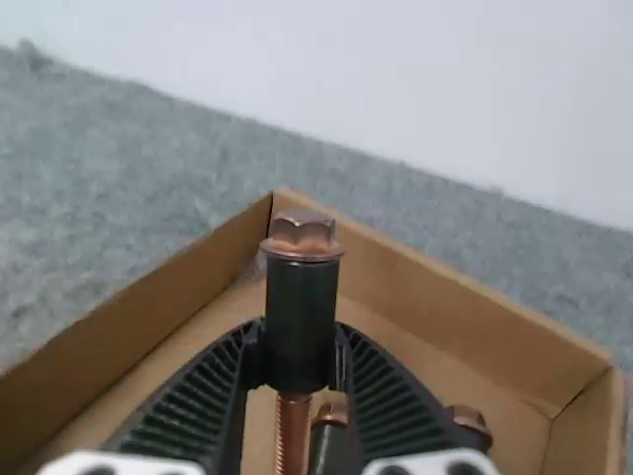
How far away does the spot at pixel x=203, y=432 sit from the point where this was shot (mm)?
82 millimetres from the camera.
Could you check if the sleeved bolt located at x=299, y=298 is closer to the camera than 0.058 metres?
No
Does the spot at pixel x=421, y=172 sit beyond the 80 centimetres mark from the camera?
No
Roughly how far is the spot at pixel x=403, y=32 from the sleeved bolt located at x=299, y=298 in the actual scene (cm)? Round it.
Straight line: 26 centimetres.
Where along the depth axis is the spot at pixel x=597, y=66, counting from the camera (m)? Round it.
Around 0.28 metres.
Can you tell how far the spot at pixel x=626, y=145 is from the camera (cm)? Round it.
Approximately 30 centimetres.
